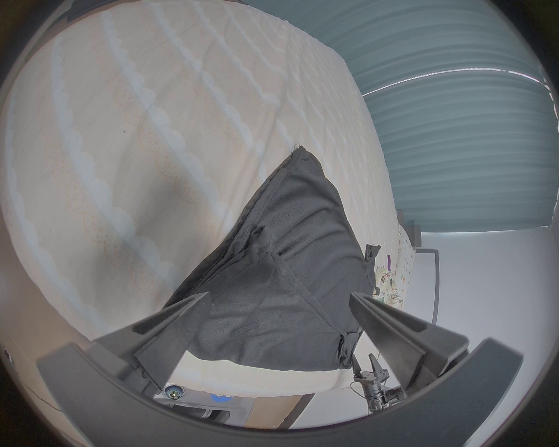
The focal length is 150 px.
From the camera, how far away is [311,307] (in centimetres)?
22.6

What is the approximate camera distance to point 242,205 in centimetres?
15.7

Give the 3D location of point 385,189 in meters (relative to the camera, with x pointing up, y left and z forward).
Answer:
(0.219, -0.684, 0.829)

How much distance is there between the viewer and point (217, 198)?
14.0cm

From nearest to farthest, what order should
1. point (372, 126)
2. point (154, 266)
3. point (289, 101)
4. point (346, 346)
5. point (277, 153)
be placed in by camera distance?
point (154, 266)
point (277, 153)
point (289, 101)
point (346, 346)
point (372, 126)

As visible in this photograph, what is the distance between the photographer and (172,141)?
108mm

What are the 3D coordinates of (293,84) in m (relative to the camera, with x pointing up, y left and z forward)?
(0.274, -0.029, 0.231)

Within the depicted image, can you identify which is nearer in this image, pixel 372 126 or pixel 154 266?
pixel 154 266

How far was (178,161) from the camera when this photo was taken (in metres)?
0.114

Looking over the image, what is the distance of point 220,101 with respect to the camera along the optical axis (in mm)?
138

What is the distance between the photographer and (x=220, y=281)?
0.128 m

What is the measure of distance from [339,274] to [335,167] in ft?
0.765

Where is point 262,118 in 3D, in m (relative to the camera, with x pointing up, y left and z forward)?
(0.140, 0.021, 0.176)

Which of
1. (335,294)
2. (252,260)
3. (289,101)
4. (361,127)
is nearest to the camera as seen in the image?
(252,260)

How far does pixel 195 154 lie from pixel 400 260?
1.508 meters

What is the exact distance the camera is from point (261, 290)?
162 millimetres

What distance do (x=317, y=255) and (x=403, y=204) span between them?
187.3 centimetres

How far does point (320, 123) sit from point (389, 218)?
89.2 centimetres

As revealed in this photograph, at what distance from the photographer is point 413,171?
1.143m

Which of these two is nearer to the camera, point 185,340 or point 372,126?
point 185,340

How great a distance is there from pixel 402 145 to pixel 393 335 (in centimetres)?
167.7

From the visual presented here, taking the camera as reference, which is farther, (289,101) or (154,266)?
(289,101)

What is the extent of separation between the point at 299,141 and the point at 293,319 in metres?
0.274
